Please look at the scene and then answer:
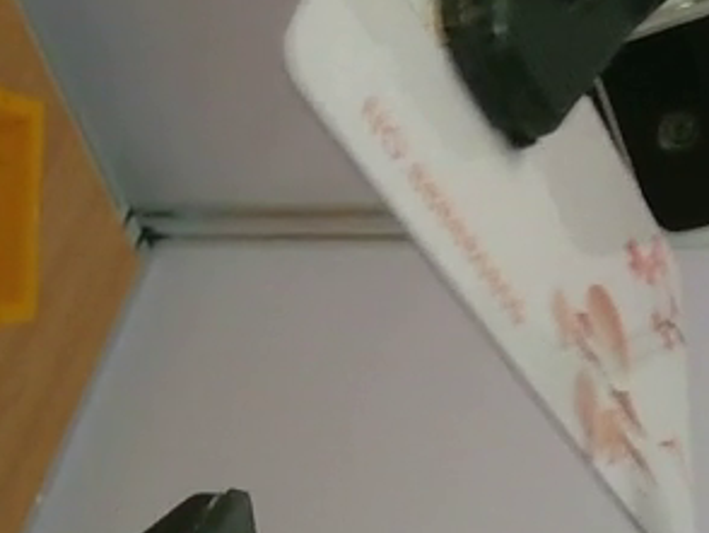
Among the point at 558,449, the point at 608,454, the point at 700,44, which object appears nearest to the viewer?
the point at 608,454

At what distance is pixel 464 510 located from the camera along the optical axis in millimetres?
653

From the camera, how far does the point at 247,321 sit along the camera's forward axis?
817 mm

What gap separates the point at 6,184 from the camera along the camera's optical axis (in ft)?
1.765

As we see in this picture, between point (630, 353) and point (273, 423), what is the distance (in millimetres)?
644

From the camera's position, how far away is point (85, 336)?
0.769 meters

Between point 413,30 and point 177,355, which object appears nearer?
point 413,30

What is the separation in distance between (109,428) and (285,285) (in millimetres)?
180

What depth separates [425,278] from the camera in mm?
807

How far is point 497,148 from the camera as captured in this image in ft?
0.303

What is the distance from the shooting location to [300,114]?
2.573 feet

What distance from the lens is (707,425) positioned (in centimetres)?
65.4

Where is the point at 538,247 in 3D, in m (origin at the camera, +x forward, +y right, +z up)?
(0.096, 0.019, 0.002)

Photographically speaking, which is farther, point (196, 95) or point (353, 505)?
point (196, 95)

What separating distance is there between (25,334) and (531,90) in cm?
64.6

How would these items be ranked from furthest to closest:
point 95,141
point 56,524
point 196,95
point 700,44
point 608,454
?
point 95,141
point 196,95
point 56,524
point 700,44
point 608,454

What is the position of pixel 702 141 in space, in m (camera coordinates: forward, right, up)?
(0.175, 0.067, 0.024)

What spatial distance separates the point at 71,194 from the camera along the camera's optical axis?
0.735 metres

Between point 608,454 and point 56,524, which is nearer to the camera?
point 608,454

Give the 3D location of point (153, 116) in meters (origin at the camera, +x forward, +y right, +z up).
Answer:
(0.811, -0.163, 0.125)

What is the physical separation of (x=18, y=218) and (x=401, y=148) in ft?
1.622

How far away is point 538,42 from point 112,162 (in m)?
0.800

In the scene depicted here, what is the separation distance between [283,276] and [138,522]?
238mm
